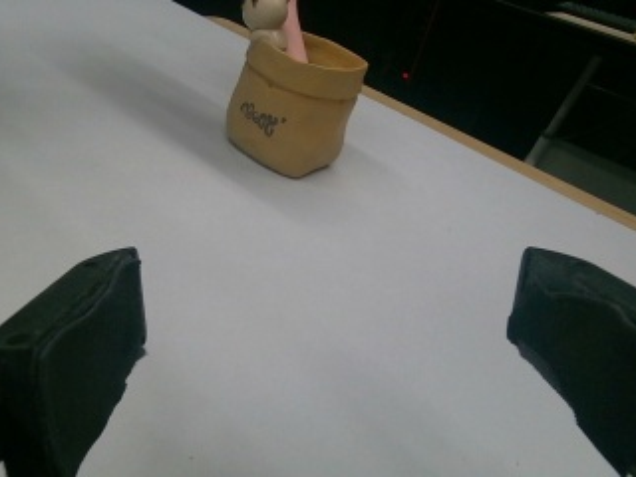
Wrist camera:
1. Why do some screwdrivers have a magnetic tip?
A magnetic tip holds steel screws in place so they don't drop while being driven.
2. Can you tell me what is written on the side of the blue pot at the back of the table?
The pot isn't blue; it's tan, with dark lettering that I can't read clearly.
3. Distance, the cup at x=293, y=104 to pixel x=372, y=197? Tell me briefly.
Roughly 0.085 m.
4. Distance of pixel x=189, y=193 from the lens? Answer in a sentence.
It's about 0.251 m away.
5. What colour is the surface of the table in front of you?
White, slightly greyish
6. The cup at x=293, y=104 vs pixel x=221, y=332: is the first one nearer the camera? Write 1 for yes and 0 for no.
0
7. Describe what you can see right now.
A tan, sack-shaped pot with a small figure and something pink at its rim stands on a white tabletop, with my two dark gripper fingers in the foreground and a dark area beyond the table.
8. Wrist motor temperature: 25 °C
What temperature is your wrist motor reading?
25 °C
